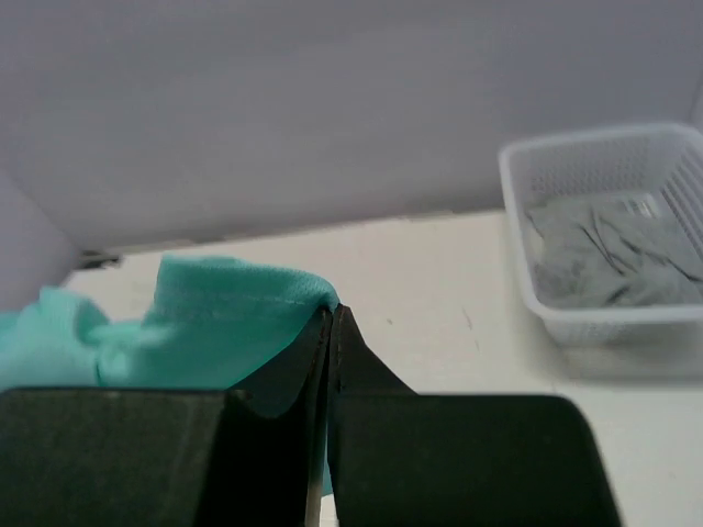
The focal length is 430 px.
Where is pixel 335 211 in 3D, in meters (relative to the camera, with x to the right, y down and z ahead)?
(-0.031, -0.111, 0.814)

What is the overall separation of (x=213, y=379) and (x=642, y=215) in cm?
67.5

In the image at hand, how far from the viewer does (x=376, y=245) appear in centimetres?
74.1

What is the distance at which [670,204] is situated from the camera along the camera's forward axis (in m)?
0.615

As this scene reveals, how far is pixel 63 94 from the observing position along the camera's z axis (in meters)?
0.715

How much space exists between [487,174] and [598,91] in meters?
0.192

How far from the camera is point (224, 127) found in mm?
718

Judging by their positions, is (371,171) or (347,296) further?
(371,171)

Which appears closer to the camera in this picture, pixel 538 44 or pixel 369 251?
pixel 538 44

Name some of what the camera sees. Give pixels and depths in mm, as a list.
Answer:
- hem [232,302]: 144 mm

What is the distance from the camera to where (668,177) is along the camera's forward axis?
0.622 m

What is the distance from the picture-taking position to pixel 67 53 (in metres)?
0.661

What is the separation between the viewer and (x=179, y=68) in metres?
0.654

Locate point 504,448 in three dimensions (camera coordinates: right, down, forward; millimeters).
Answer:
(11, 13, 31)

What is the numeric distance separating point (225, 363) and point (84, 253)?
1029 mm

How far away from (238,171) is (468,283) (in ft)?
1.477

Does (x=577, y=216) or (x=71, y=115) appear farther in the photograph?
(x=71, y=115)

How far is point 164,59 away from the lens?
0.647 m
